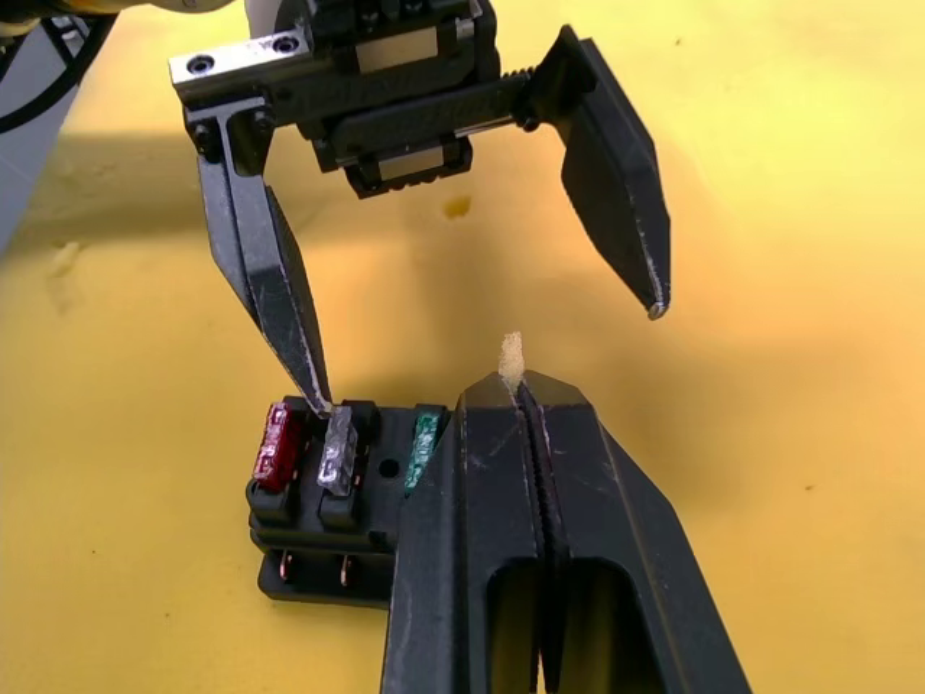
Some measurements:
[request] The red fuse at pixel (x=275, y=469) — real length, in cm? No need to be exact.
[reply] 2cm
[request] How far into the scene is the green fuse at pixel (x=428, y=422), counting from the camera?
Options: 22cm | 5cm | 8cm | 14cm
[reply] 14cm
